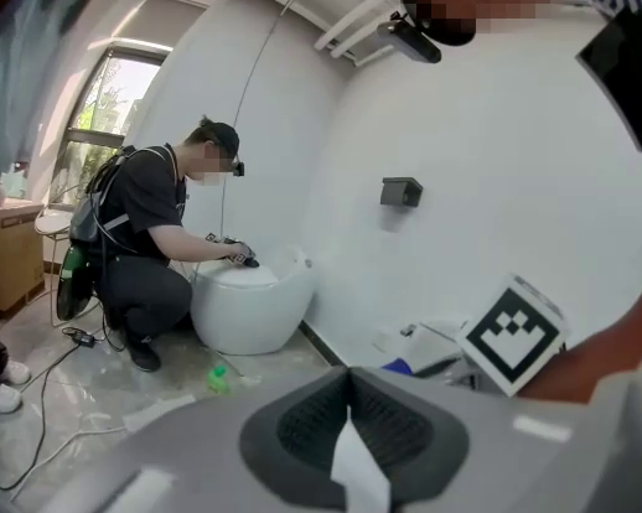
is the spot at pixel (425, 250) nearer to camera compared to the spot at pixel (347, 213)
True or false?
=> true
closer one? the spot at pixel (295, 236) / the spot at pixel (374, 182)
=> the spot at pixel (374, 182)
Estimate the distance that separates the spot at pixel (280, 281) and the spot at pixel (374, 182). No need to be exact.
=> 797 mm
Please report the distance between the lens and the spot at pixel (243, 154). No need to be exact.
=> 1418 mm
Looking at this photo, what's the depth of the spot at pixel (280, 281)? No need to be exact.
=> 928 mm
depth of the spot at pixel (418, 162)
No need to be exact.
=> 858 mm
